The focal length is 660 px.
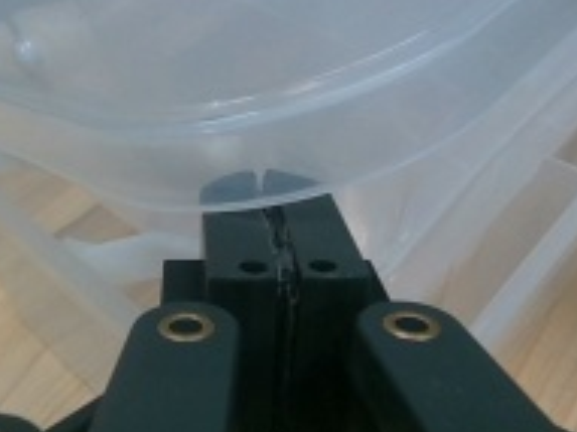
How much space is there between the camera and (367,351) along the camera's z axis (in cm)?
7.7

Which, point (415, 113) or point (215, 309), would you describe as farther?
point (415, 113)

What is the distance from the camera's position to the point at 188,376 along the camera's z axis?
0.068 meters

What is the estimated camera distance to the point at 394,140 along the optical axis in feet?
0.407

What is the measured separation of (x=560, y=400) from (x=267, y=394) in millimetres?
176

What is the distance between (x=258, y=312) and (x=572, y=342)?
0.196 m

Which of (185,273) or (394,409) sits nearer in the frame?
(394,409)

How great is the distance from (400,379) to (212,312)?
0.079ft

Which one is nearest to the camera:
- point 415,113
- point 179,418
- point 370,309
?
point 179,418

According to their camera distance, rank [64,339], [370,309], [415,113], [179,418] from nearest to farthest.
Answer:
[179,418]
[370,309]
[415,113]
[64,339]

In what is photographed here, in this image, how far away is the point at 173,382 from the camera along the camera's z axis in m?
0.067

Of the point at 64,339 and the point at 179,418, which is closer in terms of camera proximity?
the point at 179,418

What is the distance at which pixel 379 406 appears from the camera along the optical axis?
0.243ft

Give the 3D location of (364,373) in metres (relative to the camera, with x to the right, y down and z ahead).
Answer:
(0.009, 0.018, 0.078)

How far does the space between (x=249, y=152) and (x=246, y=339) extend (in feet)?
0.132

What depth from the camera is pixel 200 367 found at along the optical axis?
0.070 metres

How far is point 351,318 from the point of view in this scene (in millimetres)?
88

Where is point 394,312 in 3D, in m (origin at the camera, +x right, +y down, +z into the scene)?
(0.013, 0.012, 0.084)

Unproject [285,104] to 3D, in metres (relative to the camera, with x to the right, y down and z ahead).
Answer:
(-0.001, -0.020, 0.120)

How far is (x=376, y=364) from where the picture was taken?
75mm

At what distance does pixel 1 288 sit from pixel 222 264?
0.204 meters

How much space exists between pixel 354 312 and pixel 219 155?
42mm

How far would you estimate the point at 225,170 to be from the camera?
4.59 inches
